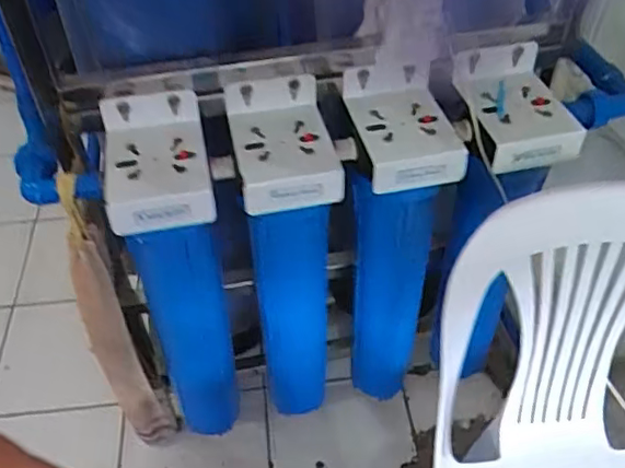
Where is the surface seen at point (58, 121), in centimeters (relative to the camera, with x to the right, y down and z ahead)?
(-30.6, -13.5, 77.4)

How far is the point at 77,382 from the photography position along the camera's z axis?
151.5cm

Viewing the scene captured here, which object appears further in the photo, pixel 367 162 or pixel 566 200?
pixel 367 162

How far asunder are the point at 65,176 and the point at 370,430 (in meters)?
0.85

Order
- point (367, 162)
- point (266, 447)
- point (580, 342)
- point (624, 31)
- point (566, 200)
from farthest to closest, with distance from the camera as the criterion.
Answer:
point (266, 447), point (624, 31), point (580, 342), point (367, 162), point (566, 200)

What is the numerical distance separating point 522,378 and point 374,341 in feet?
0.94

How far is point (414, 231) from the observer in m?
0.86

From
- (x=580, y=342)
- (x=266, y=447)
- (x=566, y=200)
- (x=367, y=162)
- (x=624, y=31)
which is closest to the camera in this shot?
(x=566, y=200)

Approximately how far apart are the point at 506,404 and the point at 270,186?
18.00 inches

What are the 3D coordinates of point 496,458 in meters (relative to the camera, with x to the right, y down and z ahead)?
(0.255, 0.312, 0.892)

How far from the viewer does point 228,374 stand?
39.90 inches

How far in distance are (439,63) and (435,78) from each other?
0.097 feet

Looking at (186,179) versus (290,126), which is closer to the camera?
(186,179)

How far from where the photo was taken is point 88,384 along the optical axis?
1.51 metres

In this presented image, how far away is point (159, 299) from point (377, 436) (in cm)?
63.2

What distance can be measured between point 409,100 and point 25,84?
46.5 cm

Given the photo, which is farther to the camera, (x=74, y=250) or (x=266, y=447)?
(x=266, y=447)

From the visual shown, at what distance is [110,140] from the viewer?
76.3 centimetres

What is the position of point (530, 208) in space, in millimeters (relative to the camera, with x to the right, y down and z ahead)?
(234, -28, 691)

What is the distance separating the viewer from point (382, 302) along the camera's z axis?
3.378ft

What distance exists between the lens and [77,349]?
1505 mm

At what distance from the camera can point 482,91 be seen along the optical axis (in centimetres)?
82.5

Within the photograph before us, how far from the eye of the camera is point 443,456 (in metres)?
0.85
